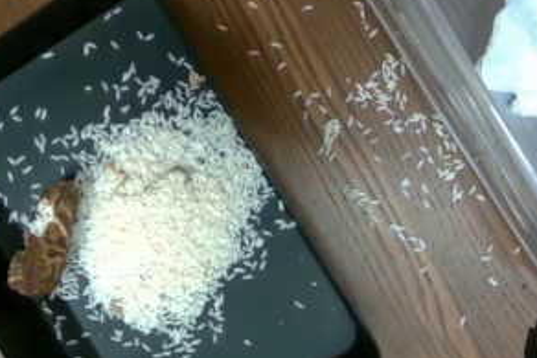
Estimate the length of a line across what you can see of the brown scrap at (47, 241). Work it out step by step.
Physical size ≈ 7.1 cm
Opposite edges: (26, 294), (72, 180)
Apparent size = sqrt((72 - 26)^2 + (294 - 180)^2) = 123 px
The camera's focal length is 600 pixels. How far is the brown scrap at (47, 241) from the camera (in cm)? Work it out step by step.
Depth = focal length * physical size / apparent size = 600 * 7.1 / 123 = 34.6 cm
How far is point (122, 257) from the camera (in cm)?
36.4
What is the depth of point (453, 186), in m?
0.345
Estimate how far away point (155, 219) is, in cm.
36.0
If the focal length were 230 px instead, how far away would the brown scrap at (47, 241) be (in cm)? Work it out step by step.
Depth = focal length * physical size / apparent size = 230 * 7.1 / 123 = 13.3 cm
